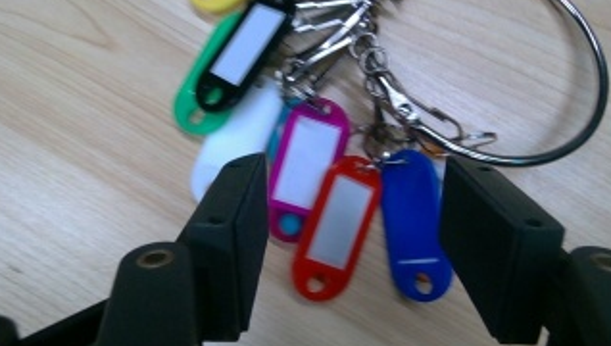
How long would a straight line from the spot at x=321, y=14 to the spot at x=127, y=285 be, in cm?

Close to 11.0 cm.

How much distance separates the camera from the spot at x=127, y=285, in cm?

Depth: 6.3 cm.

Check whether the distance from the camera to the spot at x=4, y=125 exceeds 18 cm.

no

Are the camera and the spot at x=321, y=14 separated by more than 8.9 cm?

yes

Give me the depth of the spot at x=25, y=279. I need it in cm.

The camera is 13.7 cm from the spot at x=25, y=279.

